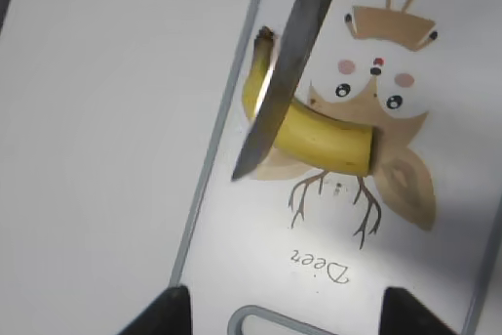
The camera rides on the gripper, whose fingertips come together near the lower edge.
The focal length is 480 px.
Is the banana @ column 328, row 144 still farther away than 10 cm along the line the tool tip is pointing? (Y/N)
Y
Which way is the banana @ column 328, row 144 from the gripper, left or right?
right
